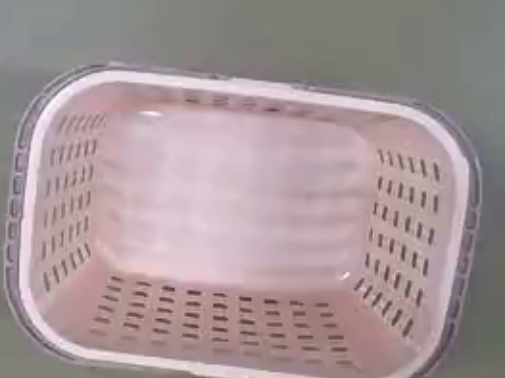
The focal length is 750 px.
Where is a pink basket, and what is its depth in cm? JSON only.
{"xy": [221, 319], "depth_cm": 59.1}
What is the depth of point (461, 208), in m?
0.475
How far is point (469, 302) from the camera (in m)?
0.664
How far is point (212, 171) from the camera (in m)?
0.645
